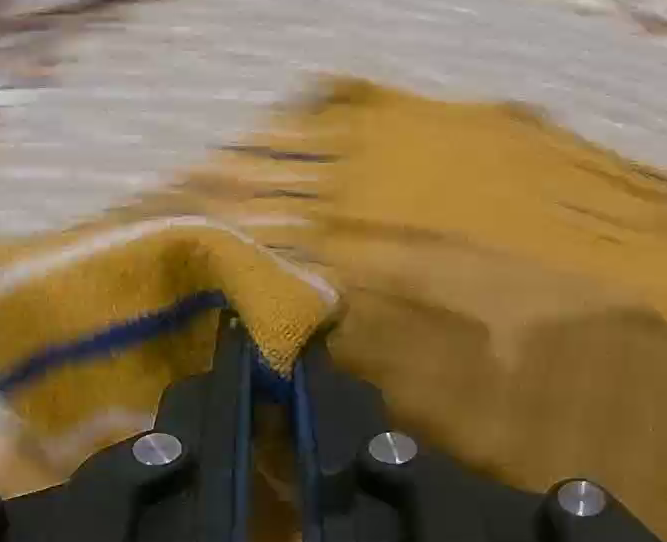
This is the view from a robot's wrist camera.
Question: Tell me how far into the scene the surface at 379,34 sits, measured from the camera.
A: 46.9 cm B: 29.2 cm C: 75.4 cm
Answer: A

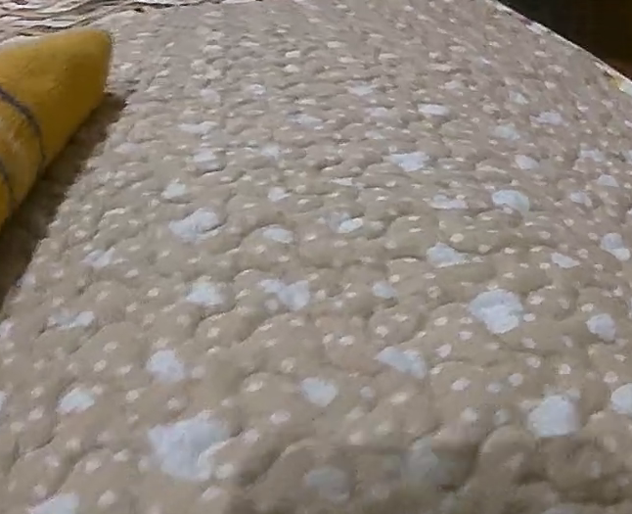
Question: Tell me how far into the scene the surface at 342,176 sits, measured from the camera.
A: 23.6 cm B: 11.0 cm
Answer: A

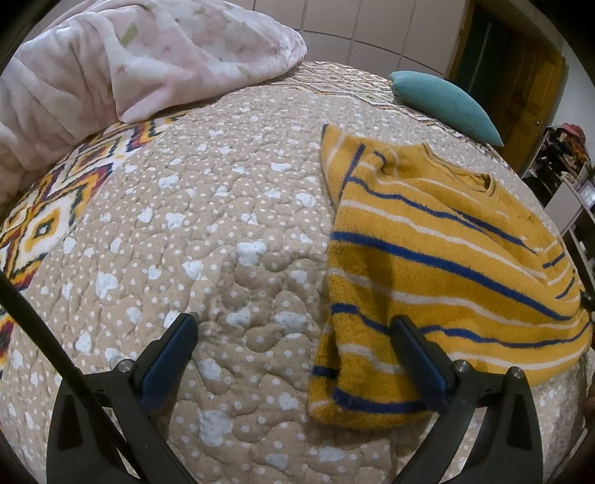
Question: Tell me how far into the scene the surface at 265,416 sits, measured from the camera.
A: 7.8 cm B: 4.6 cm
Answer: A

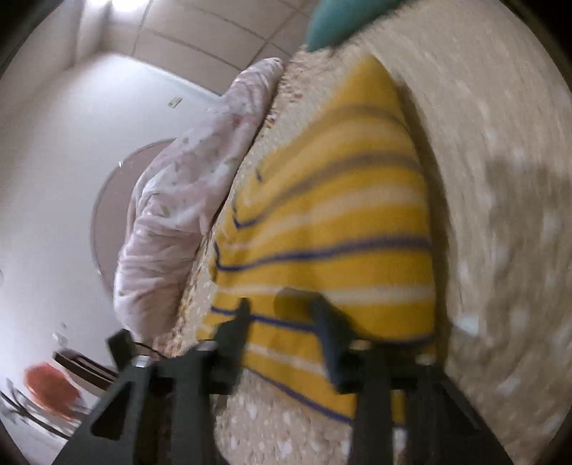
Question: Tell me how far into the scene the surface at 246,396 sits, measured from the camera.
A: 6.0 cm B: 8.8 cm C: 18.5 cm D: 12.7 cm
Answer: C

